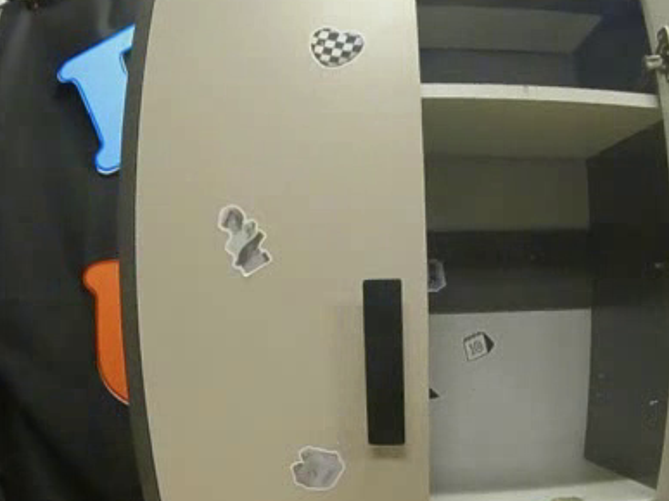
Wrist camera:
1. Compare the depth of the spot at <2, 417> and the spot at <469, 88>; which is closer to the camera?
spot at <469, 88>
2. How much farther off is the spot at <476, 356> than the spot at <279, 225>? (in meters) Just the number.
0.258
3. I want to know how far the spot at <286, 23> is from the camera. (in meters) Just the number.
0.457
4. Is the spot at <490, 415> or the spot at <305, 412> the nearer one?
spot at <305, 412>
